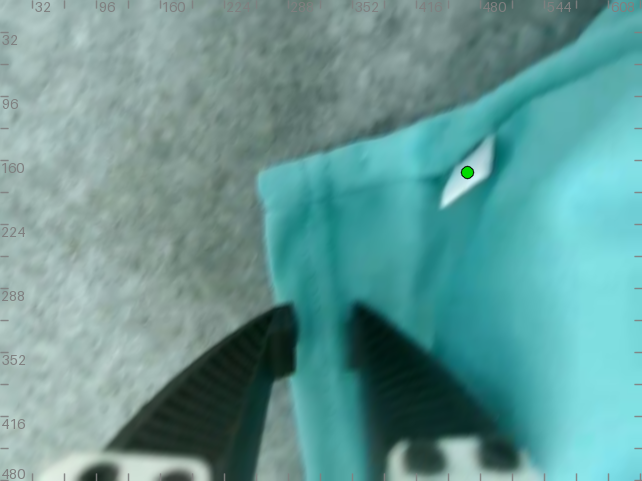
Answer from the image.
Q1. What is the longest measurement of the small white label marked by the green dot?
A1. 1.8cm.

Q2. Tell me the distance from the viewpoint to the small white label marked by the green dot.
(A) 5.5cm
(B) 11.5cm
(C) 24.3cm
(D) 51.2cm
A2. (B)

